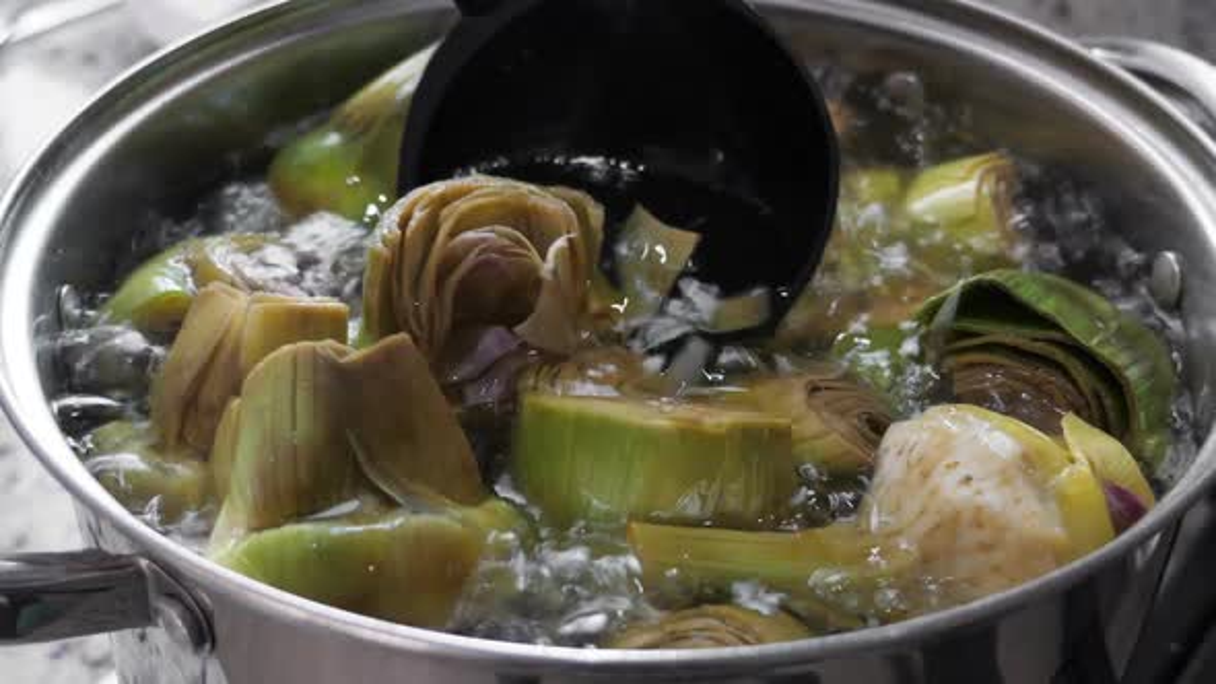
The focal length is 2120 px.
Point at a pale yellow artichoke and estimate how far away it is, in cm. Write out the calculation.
Location: (485, 264)
Edge pixels: (365, 279), (598, 248)
Span in the image = sqrt((598 - 365)^2 + (279 - 248)^2) = 235 px
Actual span ≈ 5.3 cm
Distance from the camera = focal length * actual span / span in the image = 2120 * 5.3 / 235 = 47.8 cm
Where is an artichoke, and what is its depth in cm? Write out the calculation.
Location: (909, 526)
Edge pixels: (650, 584), (1099, 485)
Span in the image = sqrt((1099 - 650)^2 + (584 - 485)^2) = 460 px
Actual span ≈ 9.4 cm
Distance from the camera = focal length * actual span / span in the image = 2120 * 9.4 / 460 = 43.3 cm
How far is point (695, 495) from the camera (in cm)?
44.2
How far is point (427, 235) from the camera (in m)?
0.47
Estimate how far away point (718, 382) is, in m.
0.49
